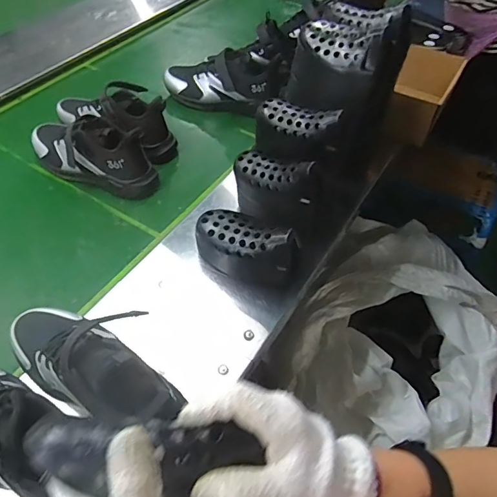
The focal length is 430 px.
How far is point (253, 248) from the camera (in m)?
0.599
